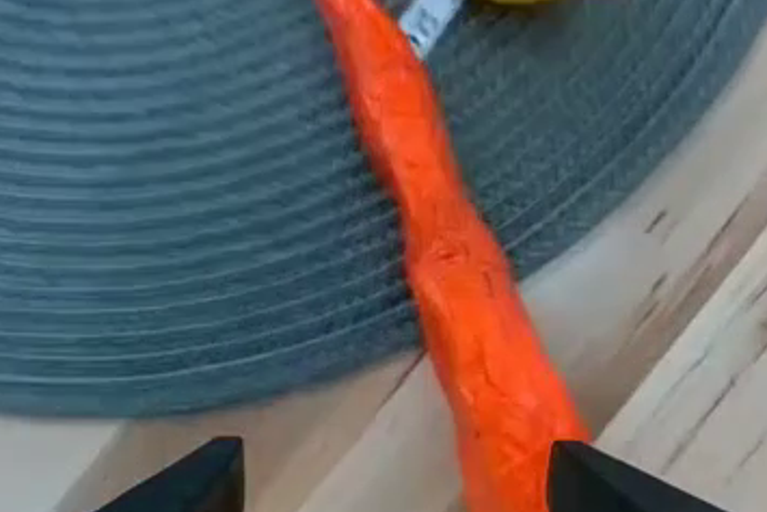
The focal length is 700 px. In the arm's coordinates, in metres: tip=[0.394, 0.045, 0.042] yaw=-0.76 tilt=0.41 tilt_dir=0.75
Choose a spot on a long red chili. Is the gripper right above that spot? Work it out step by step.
Long red chili: at (498, 374)
Where the gripper would land: (384, 447)
Offset right in the picture ≈ 0.022 m
Offset up in the picture ≈ 0.016 m
Picture right, in the arm's axes = (cos(yaw), sin(yaw)) = (cos(-0.76), sin(-0.76)) = (0.725, -0.689)
Picture up, in the arm's axes = (-sin(yaw), cos(yaw)) = (0.689, 0.725)
Move = offset right · picture right + offset up · picture up = 0.022 · (0.725, -0.689) + 0.016 · (0.689, 0.725) = (0.027, -0.004) m
Goal = tip + move = (0.394, 0.045) + (0.027, -0.004) = (0.421, 0.041) m
Distance to move = √(0.027² + (-0.004)²) = 0.027 m
Lined up (within 0.02 m)? 0.027 ≥ 0.02, so no
